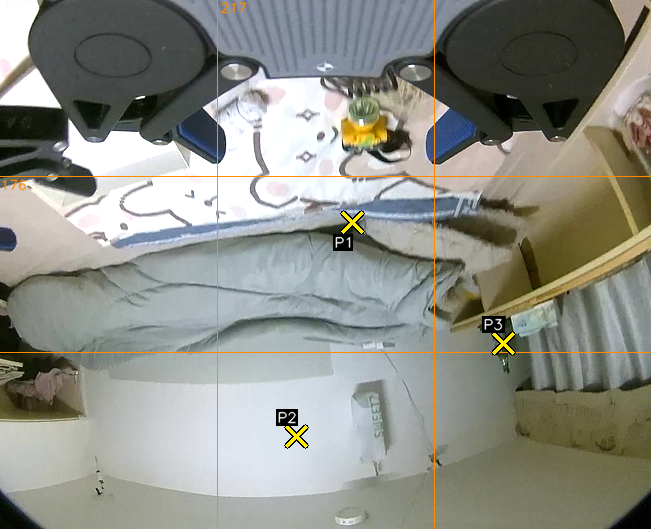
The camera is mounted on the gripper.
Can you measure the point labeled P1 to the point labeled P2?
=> ~0.957 meters
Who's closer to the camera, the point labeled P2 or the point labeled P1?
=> the point labeled P1
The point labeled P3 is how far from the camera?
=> ~1.104 meters
